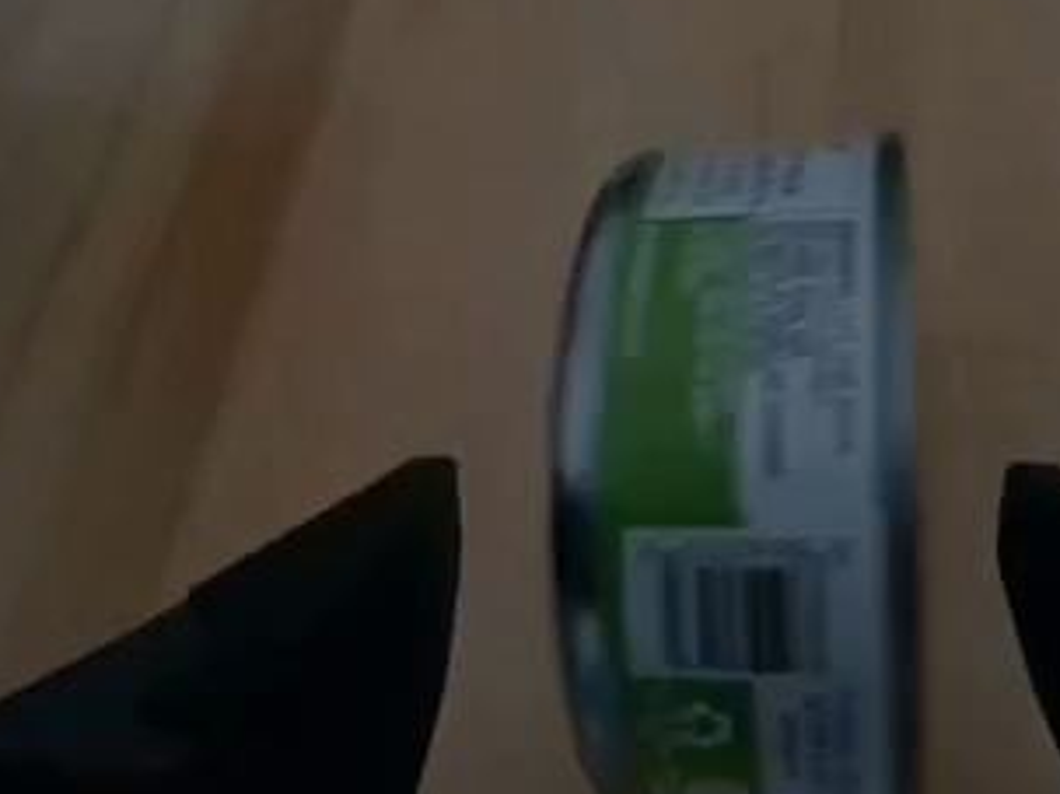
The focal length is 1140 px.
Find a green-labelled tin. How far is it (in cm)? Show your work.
Position in the image: (743, 491)
Endpoints: (550, 502), (910, 498)
Span in the image = √((910 − 550)² + (502 − 498)²) = 360 px
Real span ≈ 3.2 cm
Depth = focal length × real span ÷ span in the image = 1140 × 3.2 ÷ 360 = 10.1 cm
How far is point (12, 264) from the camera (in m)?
0.243
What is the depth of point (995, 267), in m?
0.198
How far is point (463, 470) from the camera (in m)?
0.198
